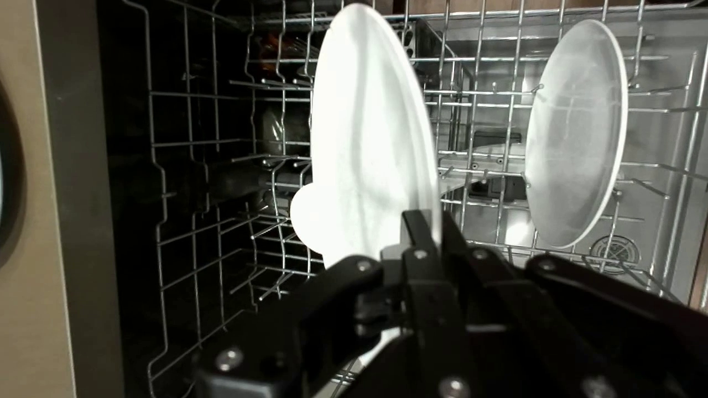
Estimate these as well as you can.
Q1. Range to the spot at (181, 318)? (in metres)
A1. Maybe 0.519 meters.

Q2. Along the viewing direction, how far away is the spot at (394, 277)? (in metres)
A2. It's roughly 0.121 meters from the lens.

Q3. What's the z-distance of the mug seen at (305, 218) from the camera? (in metres)
A3. Depth: 0.430 meters.

Q4. Does the gap between the lens and the spot at (289, 43) exceed 0.37 meters? Write 1 for yes and 0 for no.
A4. 1

Q5. ok so the spot at (20, 77) and the spot at (306, 36), which one is further away from the camera in this shot
A5. The spot at (306, 36) is farther.

Q6. Which is further off, the spot at (342, 279) or the spot at (338, 123)?
A6. The spot at (338, 123) is further away.

Q7. What is the Euclidean distance between the mug seen at (305, 218) and the spot at (338, 123)? (in metres)
A7. My estimate is 0.193 meters.

